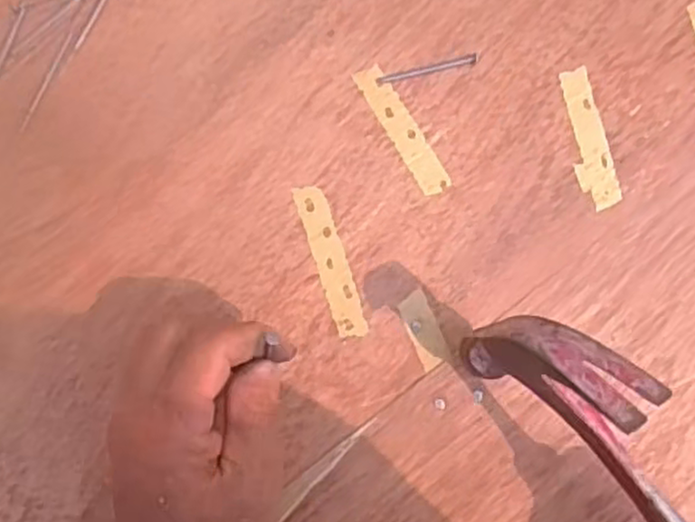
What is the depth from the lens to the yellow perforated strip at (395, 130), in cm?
37.6
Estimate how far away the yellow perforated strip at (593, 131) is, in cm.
38.3
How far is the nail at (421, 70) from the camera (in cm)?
37.9
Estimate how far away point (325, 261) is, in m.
0.367
